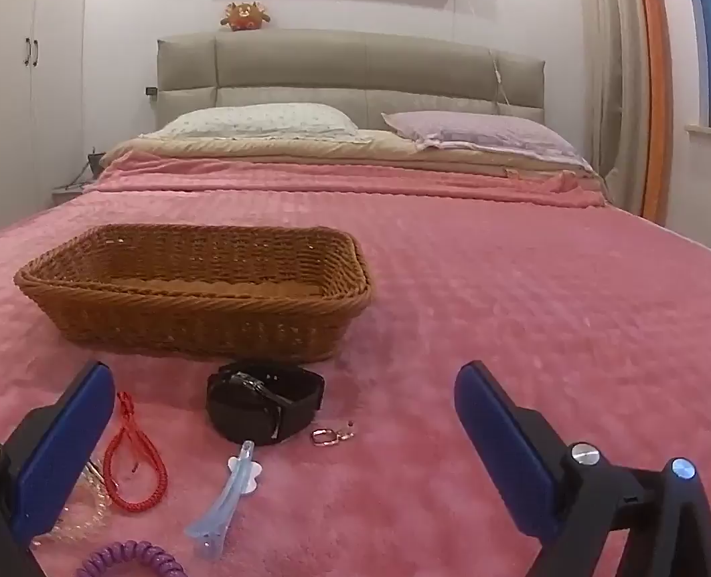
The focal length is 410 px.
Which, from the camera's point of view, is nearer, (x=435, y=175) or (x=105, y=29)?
(x=435, y=175)

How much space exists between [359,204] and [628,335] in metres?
0.632

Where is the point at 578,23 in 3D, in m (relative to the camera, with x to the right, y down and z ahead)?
(1.397, -1.479, 1.788)

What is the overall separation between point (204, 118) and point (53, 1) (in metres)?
1.134

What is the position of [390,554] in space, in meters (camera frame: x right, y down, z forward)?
(0.021, 0.121, 0.159)

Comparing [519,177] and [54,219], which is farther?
[519,177]

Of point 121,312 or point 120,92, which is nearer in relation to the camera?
point 121,312

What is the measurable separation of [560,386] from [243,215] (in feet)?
2.008

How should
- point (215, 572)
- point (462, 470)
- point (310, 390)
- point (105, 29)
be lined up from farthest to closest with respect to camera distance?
point (105, 29), point (310, 390), point (462, 470), point (215, 572)

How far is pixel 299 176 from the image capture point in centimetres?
111.8

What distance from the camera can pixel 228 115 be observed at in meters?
1.229

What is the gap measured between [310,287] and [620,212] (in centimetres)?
111.9

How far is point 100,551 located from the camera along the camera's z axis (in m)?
0.129

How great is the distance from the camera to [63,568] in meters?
0.116

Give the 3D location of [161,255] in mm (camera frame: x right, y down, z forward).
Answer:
(-206, -34, 406)

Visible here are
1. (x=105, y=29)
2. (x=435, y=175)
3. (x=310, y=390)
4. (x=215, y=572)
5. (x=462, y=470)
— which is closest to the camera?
(x=215, y=572)

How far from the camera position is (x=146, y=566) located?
133 millimetres

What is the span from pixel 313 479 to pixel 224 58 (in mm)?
1810

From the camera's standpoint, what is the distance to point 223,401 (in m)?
0.221

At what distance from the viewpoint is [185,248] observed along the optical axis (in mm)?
409

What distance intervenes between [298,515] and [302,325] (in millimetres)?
130

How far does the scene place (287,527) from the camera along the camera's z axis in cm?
17.0

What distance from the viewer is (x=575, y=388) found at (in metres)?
0.281
